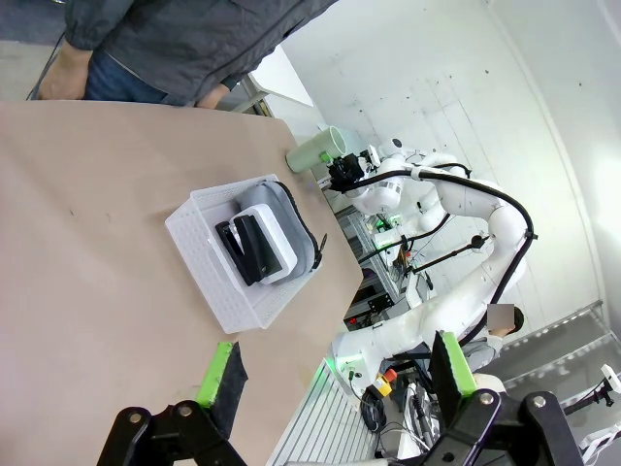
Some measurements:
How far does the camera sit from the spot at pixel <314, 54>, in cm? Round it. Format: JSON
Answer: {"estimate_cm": 294}
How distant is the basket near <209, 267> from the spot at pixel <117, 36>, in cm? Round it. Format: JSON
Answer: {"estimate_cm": 46}
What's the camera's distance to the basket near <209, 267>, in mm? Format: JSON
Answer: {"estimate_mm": 476}
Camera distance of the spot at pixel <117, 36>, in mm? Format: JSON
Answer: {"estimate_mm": 473}
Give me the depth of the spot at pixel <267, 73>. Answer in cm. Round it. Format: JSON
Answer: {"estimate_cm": 133}
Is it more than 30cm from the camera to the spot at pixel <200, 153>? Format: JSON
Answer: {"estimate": true}
